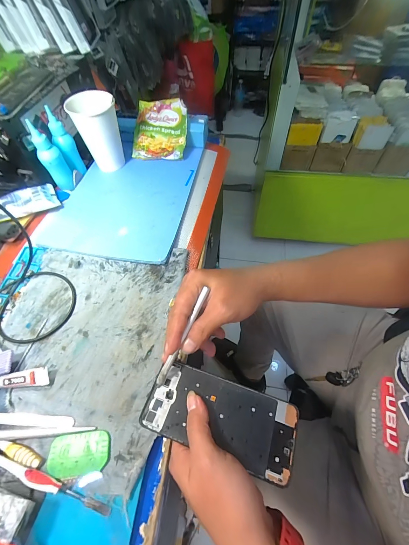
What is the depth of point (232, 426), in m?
0.262
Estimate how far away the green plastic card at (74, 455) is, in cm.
24.8
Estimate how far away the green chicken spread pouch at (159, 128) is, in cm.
48.6
